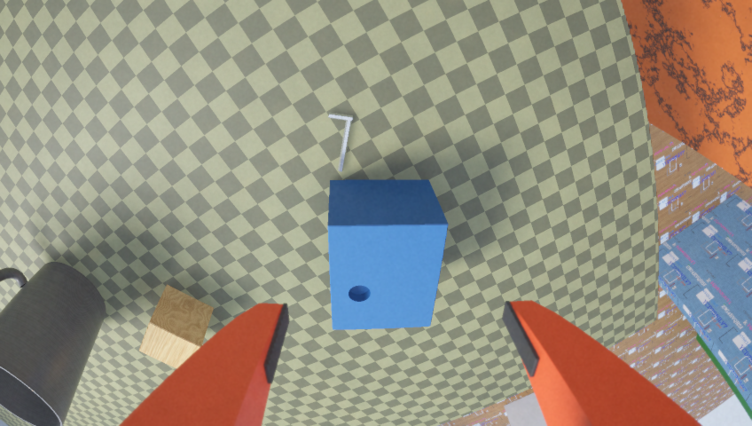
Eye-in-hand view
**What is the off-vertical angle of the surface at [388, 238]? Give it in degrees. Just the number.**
90

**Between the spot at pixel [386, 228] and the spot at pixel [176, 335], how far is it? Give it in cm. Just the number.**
19

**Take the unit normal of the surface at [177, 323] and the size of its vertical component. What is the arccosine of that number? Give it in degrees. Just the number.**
90

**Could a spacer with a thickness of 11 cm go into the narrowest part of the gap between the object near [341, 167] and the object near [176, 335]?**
Yes

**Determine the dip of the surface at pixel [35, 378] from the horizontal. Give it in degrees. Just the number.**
88

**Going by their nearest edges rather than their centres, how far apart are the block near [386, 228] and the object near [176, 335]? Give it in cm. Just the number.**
11

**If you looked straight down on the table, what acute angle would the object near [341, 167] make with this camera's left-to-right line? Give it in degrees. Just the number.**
79

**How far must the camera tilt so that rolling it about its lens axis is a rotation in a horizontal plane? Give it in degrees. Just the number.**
31

